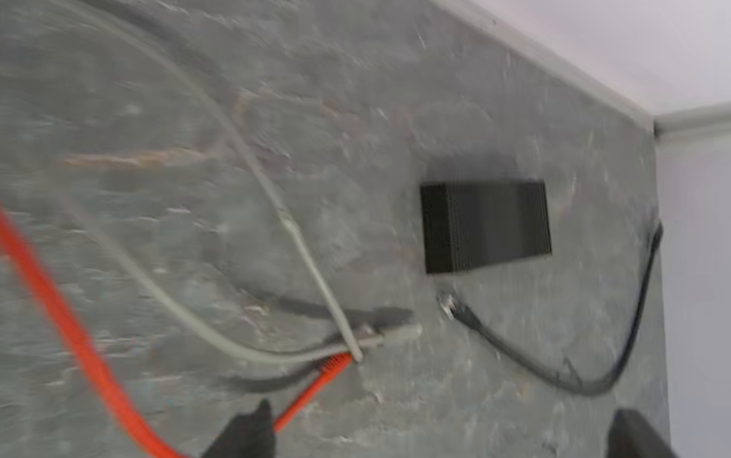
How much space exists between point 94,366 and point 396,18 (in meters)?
0.302

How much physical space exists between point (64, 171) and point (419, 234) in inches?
9.66

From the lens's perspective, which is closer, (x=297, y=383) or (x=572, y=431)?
(x=297, y=383)

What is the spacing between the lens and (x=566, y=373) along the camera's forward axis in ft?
1.857

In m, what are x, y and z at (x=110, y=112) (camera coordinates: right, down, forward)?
(-0.133, -0.060, 0.310)

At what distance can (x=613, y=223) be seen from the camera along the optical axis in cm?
65.4

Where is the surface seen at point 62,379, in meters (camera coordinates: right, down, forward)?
(-0.139, 0.062, 0.299)

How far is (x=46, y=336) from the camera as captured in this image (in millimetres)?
294

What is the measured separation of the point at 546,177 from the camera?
56.7 centimetres

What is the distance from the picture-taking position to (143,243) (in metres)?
0.321

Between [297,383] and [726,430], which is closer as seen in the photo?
[297,383]

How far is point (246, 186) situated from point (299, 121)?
0.188 feet

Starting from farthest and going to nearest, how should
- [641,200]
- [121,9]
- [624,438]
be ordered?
[641,200] > [121,9] > [624,438]

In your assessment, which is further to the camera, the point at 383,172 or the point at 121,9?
the point at 383,172

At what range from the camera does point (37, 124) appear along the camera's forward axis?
290mm

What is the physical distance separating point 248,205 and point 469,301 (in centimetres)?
21.3

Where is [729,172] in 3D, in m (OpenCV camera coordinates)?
(0.504, -0.071, 0.727)

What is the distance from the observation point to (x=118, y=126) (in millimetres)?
313

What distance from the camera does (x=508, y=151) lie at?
0.531 meters

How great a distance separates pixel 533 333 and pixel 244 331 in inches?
11.55

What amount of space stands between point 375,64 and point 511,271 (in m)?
0.222

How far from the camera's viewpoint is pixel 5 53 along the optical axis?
0.282 m

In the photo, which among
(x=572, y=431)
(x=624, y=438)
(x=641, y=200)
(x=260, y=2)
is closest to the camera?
(x=624, y=438)
